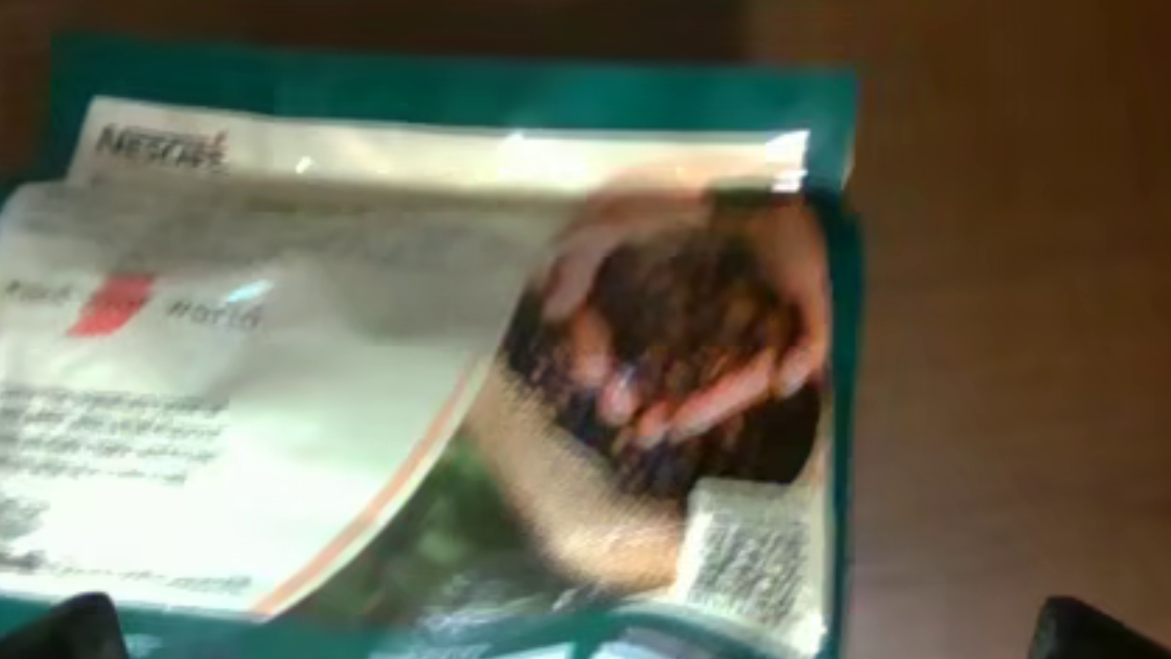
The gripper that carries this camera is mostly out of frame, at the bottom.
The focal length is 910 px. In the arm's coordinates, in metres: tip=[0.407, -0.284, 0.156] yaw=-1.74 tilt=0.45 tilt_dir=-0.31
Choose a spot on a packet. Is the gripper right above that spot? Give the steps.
Packet: pixel (409, 311)
Spot straight below the gripper: (543, 444)
Offset right in the image: about -0.031 m
Offset up in the image: about 0.037 m
Image right, in the arm's axes = (cos(yaw), sin(yaw)) = (cos(-1.74), sin(-1.74)) = (-0.168, -0.986)
Image up, in the arm's axes = (-sin(yaw), cos(yaw)) = (0.986, -0.168)
Move = offset right * image right + offset up * image up = -0.031 * (-0.168, -0.986) + 0.037 * (0.986, -0.168) = (0.042, 0.024) m
Target = tip + move = (0.407, -0.284) + (0.042, 0.024) = (0.449, -0.260) m
Distance to move = sqrt(0.042^2 + 0.024^2) = 0.048 m
Lined up (within 0.02 m)? 0.048 >= 0.02, so no
